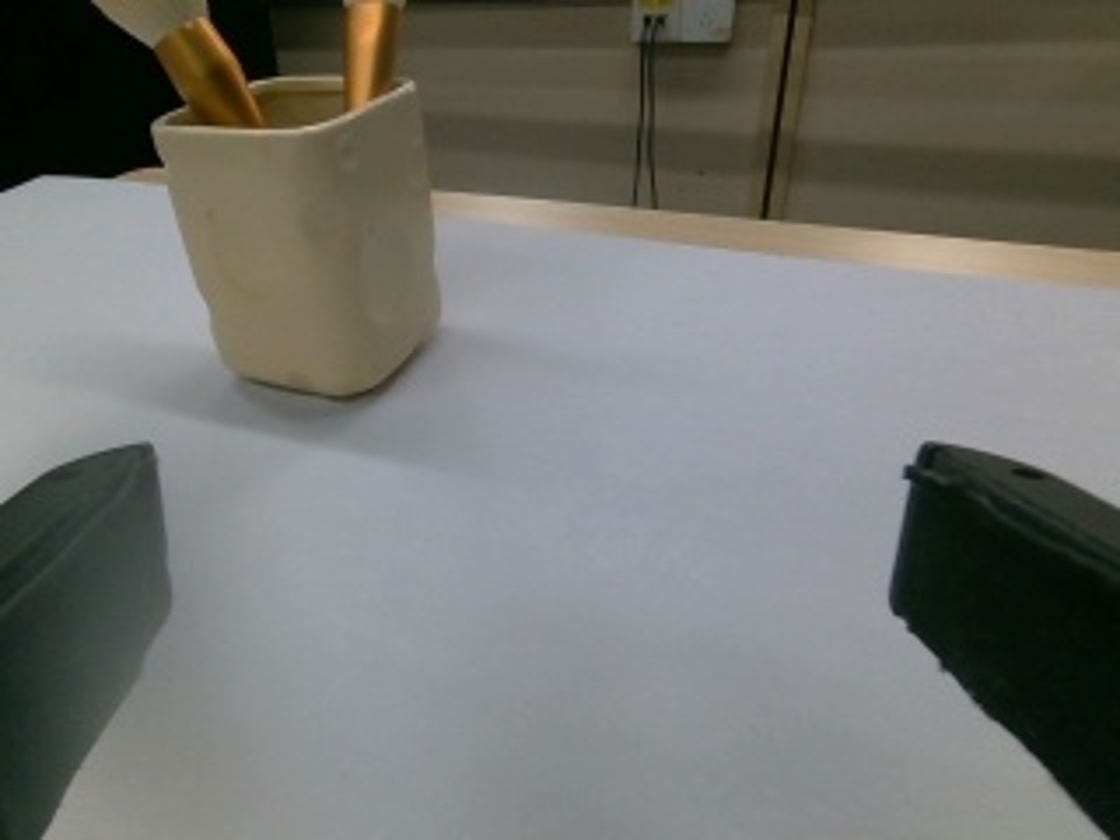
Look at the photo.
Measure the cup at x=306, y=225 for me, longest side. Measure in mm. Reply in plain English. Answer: Physically, the cup at x=306, y=225 is about 140 mm in length.
